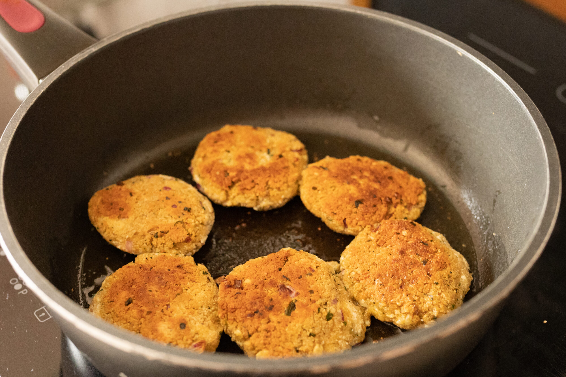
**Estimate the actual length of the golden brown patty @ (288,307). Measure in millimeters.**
76 millimeters

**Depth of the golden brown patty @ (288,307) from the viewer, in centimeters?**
33.1 centimeters

